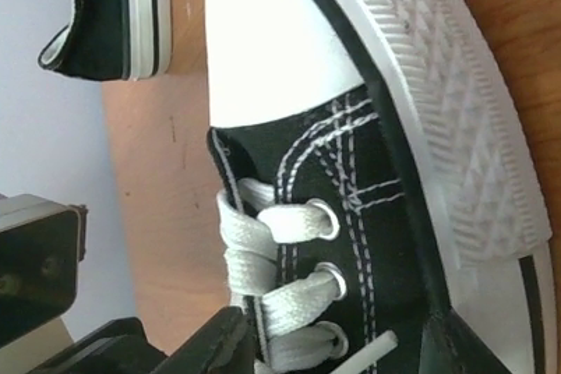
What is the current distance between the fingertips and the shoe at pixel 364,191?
My estimate: 1 in.
